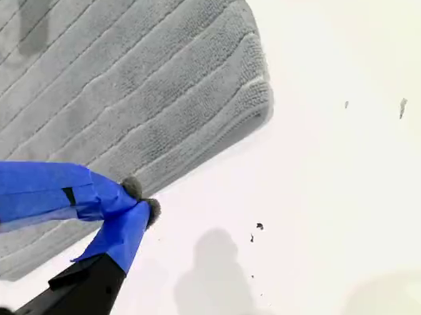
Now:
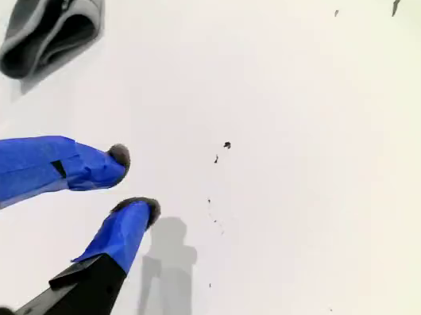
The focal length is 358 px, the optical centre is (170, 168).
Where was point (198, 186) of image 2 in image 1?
[234, 254]
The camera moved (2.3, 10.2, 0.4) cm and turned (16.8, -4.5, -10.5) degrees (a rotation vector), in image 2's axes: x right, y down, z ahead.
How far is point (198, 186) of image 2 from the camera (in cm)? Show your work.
Same point in image 1: (234, 254)
Lens distortion: small
Corrected for the turn = (234, 254) rotated by (-16.8, 4.5, 10.5) degrees = (244, 395)
Disparity in y = 395 - 186 = 209 px
Pixels from centre = 395 - 168 = 227 px
Depth = (focal length * move down - pixels from centre * move ahead) / disparity = (358 * 10.2 - 227 * 0.4) / 209 = (3651.6 - 90.8) / 209 = 3560.8 / 209 = 17.0 cm
